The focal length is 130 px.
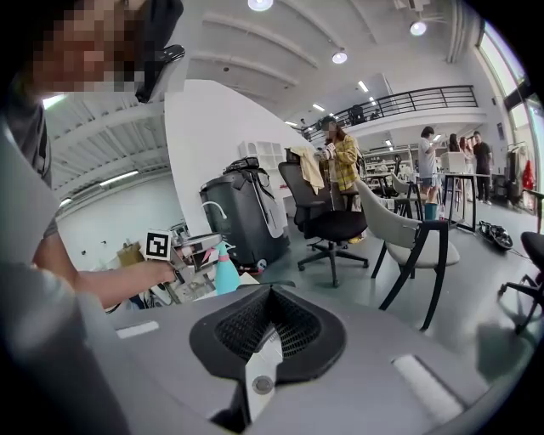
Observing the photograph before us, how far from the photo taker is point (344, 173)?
1.197 metres

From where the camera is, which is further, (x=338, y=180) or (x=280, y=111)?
(x=280, y=111)

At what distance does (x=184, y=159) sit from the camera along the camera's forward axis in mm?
1174

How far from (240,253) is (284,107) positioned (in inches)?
302.09

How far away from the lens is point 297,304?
0.077 metres

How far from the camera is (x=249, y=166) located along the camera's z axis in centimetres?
125.5

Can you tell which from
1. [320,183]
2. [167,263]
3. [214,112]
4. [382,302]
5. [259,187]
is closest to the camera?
[167,263]

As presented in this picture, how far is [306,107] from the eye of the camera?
553.5 cm

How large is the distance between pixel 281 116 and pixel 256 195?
23.588ft

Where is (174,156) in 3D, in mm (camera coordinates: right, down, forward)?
(-1078, -671, 1100)

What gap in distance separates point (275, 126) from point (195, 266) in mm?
3619

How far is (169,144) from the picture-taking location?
1.039 metres

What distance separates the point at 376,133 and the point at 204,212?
580.4 centimetres

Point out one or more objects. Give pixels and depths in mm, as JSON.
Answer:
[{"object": "bottle", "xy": [224, 272], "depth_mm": 331}]

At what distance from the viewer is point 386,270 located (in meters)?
0.838

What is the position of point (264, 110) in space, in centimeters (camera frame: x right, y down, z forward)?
(-24.0, -274.6, 265.8)

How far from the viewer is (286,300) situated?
3.43 inches

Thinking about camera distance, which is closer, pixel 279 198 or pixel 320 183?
pixel 320 183
